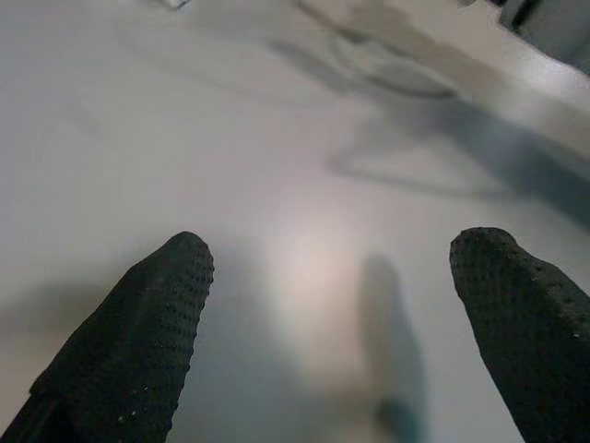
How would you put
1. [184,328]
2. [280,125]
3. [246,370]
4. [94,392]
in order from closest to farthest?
[94,392] < [184,328] < [246,370] < [280,125]

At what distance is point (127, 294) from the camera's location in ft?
0.219

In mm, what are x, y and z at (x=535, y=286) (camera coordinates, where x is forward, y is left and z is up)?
(67, -43, -12)

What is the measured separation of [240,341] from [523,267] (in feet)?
0.251

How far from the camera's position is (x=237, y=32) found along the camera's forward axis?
23.3 cm

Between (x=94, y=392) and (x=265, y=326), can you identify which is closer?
(x=94, y=392)

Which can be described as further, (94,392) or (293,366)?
(293,366)

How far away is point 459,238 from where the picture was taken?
0.319 ft

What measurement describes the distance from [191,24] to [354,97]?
11.1 cm

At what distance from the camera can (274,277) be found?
0.414ft

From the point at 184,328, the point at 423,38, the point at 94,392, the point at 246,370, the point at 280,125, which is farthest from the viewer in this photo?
the point at 423,38

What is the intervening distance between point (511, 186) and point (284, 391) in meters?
0.153

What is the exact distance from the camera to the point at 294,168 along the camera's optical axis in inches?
6.39

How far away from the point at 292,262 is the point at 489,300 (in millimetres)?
66

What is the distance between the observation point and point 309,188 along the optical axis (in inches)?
6.13

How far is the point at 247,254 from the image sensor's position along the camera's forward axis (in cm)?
12.9

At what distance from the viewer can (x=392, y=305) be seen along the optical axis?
0.423ft

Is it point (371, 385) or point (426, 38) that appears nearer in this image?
point (371, 385)

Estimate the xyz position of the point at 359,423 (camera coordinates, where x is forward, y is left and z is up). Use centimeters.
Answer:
(10.5, -1.7, -5.6)

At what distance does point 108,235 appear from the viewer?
12.3 cm

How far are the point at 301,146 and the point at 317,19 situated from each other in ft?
0.493

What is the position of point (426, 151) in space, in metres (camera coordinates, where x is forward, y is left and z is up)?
(0.194, -0.067, 0.037)

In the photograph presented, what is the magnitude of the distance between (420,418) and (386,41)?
0.258 meters
